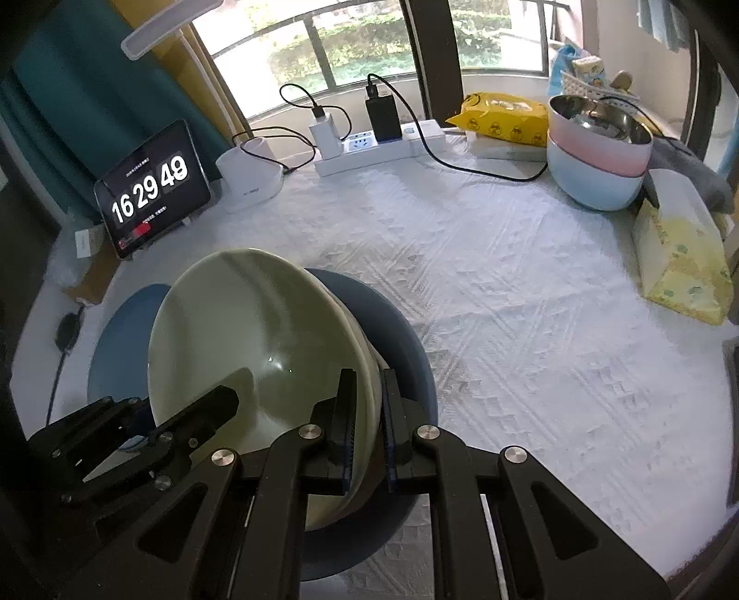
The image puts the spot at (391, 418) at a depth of 8.5 centimetres.
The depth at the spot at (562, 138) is 18.2 centimetres.
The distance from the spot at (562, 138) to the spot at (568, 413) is 23.3 centimetres.
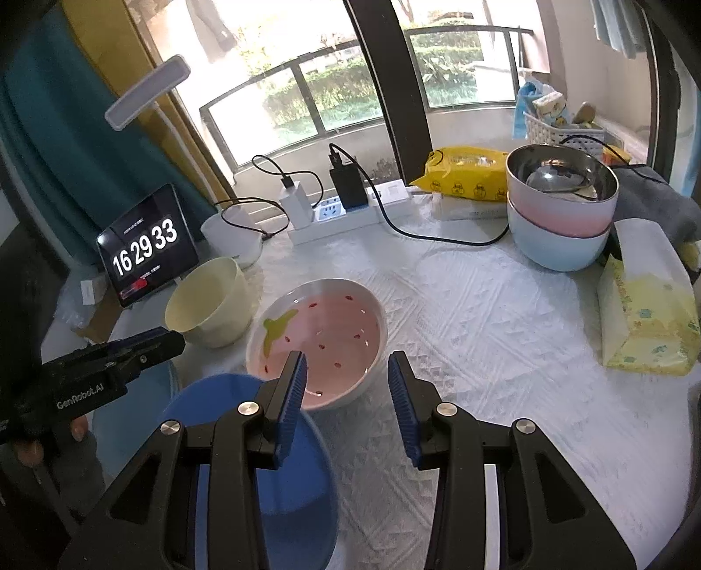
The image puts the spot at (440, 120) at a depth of 149.4 centimetres.
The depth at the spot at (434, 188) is 32.0 centimetres.
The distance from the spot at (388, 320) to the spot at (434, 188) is 18.6 centimetres.
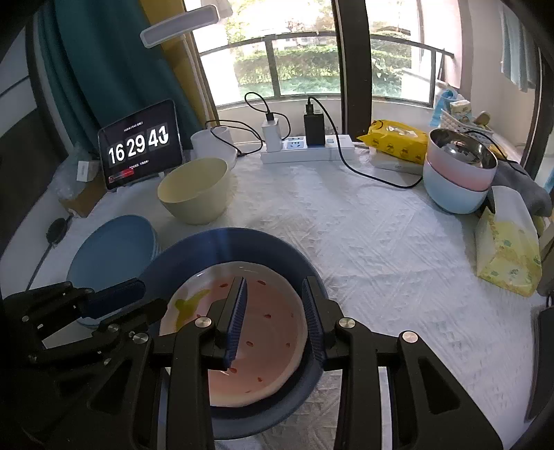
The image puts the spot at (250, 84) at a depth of 163.1 centimetres.
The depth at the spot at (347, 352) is 6.5 centimetres.
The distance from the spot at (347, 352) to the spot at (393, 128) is 40.3 centimetres.
